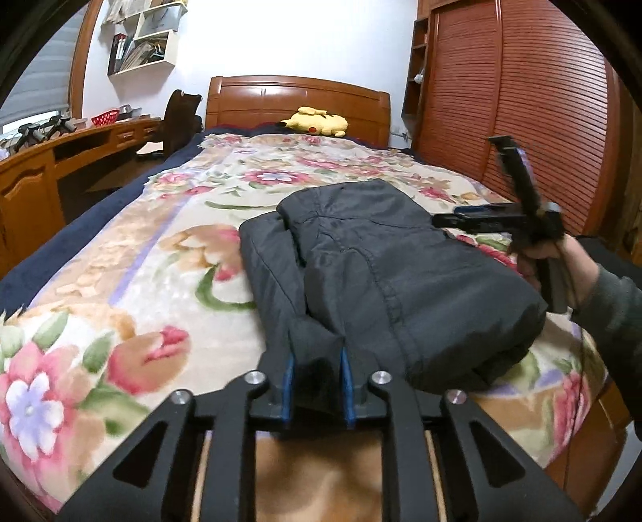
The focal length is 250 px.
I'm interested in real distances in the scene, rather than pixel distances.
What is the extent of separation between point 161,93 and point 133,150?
2.152ft

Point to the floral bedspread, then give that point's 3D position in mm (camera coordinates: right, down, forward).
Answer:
(152, 257), at (-233, -14, 290)

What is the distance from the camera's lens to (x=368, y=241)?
0.700ft

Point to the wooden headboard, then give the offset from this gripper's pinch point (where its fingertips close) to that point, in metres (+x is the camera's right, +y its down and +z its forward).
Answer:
(297, 100), offset (-0.164, -1.288, 1.421)

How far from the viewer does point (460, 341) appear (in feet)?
0.43

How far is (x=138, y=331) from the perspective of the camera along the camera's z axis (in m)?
0.18

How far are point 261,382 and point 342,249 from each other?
144 millimetres

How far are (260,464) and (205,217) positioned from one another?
0.41 metres

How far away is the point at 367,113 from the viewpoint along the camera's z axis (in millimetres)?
1699

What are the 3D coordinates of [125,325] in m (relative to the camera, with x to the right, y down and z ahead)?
(-0.189, 0.057, 0.182)

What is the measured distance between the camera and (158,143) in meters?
1.21

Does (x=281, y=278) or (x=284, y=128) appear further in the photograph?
(x=284, y=128)

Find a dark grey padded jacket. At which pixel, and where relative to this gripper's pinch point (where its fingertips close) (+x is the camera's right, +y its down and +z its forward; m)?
(384, 261), offset (0.051, -0.039, 0.056)

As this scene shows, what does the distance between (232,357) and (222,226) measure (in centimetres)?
25.9

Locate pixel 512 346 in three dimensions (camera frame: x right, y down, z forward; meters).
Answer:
(0.147, 0.060, 0.138)

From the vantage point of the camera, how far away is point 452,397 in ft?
0.21

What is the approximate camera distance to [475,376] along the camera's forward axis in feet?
0.55

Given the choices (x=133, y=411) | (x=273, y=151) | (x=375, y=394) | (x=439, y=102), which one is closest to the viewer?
(x=375, y=394)

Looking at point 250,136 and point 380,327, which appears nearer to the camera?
point 380,327

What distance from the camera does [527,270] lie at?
0.21m

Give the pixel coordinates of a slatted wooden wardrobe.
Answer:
(521,100)

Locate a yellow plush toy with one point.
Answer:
(316, 120)
